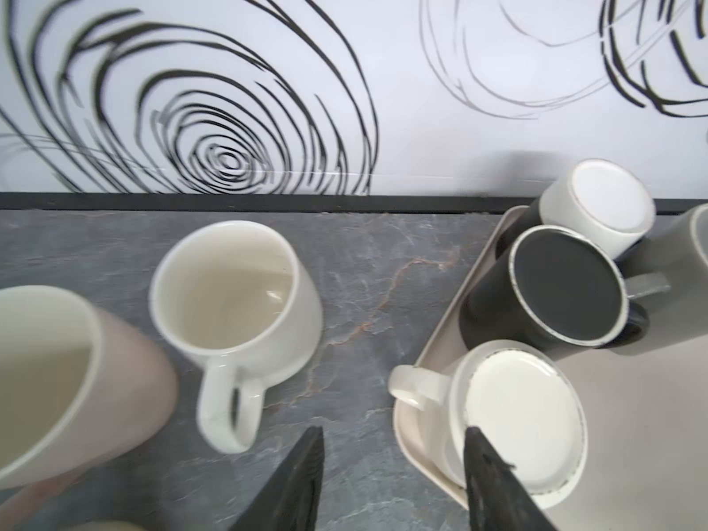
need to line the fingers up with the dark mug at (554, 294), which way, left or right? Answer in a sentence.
To line up with the dark mug at (554, 294), the gripper must shift right.

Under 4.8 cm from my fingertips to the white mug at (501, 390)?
No

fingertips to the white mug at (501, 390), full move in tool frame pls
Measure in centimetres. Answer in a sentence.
Go 6.3 cm to the right, 4.5 cm down and 6.1 cm forward.

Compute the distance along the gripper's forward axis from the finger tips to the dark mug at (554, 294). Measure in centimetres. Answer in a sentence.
The gripper's remaining advance to be level with the dark mug at (554, 294) is 9.7 cm.

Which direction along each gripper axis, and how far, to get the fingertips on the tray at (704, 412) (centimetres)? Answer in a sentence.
Move 27.8 cm to the right, 13.5 cm down and 11.8 cm forward.

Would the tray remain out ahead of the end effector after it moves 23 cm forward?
No

